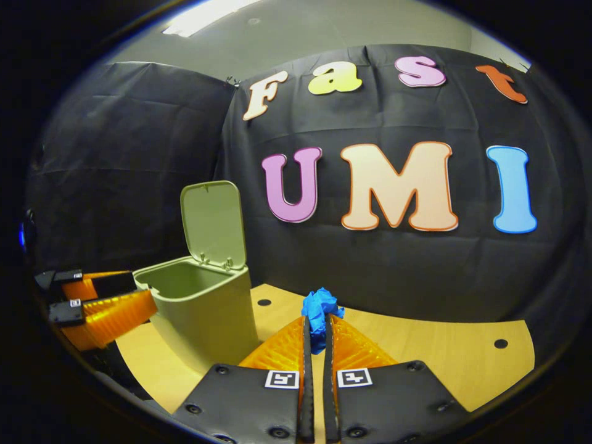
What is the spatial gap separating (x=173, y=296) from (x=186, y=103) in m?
1.010

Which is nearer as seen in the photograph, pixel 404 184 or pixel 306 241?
pixel 404 184

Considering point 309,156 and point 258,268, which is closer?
point 309,156

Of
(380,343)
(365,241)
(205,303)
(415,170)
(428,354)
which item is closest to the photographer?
(205,303)

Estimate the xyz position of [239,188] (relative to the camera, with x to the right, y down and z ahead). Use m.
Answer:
(-0.275, -0.184, 0.911)

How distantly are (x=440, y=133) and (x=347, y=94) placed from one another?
1.271 feet

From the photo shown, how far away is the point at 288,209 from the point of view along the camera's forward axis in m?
0.739

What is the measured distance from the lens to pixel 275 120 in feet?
2.544

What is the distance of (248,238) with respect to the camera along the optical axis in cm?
88.8

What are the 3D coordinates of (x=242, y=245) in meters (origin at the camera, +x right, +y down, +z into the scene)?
(-0.108, 0.053, 0.383)

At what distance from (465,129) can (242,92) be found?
3.841ft

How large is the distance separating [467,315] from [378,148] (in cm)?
68.5

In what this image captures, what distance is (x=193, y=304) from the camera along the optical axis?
0.232 metres

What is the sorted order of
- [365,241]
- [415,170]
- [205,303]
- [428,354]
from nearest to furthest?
[205,303]
[428,354]
[415,170]
[365,241]

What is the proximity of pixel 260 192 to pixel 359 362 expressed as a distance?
812 mm

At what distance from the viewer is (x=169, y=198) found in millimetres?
797

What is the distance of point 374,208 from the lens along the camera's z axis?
1.831 ft

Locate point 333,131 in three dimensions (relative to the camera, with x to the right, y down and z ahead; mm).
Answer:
(126, -367, 619)

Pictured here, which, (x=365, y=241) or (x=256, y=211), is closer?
(x=365, y=241)

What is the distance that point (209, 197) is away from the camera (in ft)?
1.279

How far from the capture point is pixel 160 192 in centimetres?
76.6

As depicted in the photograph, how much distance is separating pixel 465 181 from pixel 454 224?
14.9 centimetres

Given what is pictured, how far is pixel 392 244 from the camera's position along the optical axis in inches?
20.91
